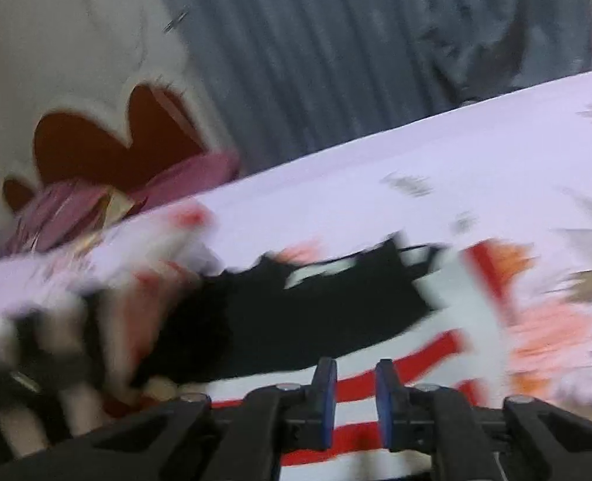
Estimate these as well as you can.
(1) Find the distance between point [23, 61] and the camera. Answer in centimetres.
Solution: 169.6
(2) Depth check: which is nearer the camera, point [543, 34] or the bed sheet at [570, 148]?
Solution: bed sheet at [570, 148]
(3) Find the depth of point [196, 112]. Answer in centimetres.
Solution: 169.7
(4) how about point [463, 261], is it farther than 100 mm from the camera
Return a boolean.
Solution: True
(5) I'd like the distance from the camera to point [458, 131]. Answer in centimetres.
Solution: 44.9
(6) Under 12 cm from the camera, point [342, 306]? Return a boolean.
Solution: False
